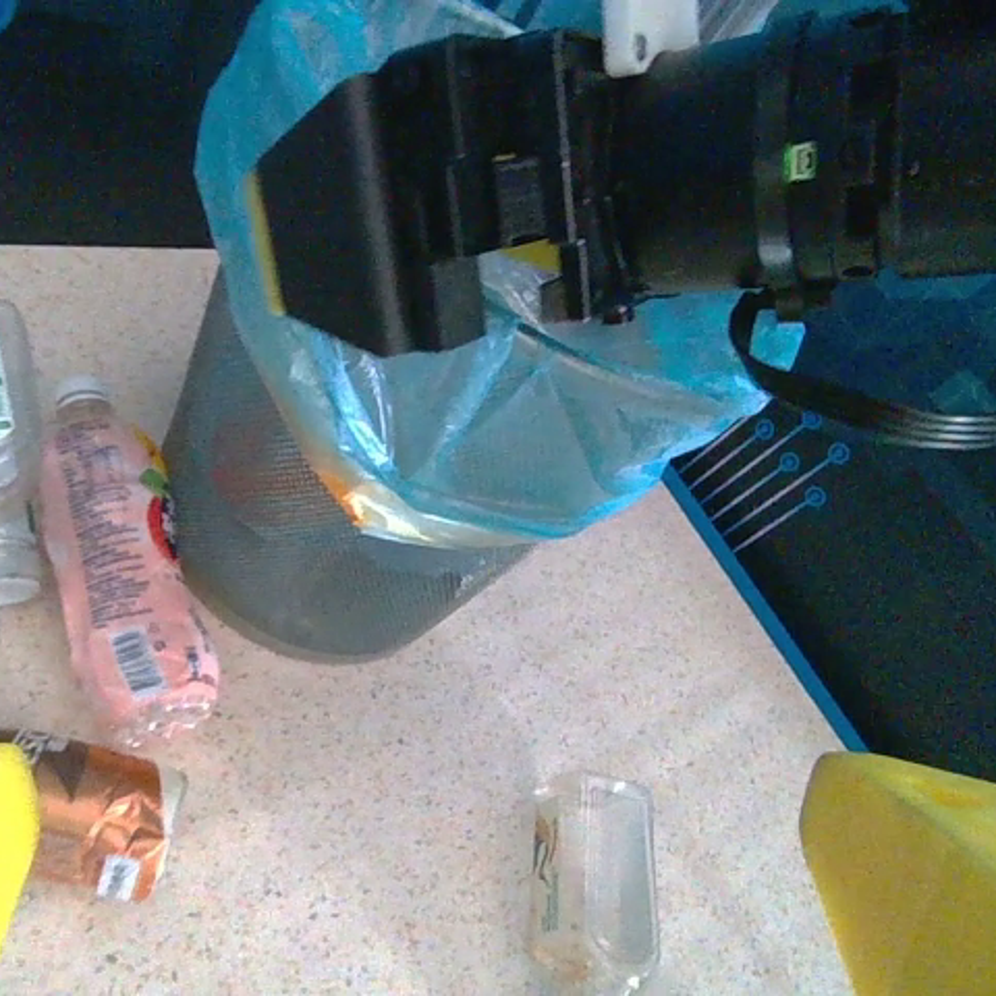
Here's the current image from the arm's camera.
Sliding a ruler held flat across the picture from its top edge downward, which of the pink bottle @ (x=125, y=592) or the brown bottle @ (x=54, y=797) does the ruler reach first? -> The pink bottle.
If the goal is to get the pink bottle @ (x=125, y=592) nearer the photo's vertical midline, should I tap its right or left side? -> Left.
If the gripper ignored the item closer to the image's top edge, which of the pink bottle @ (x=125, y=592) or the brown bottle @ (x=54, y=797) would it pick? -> The brown bottle.
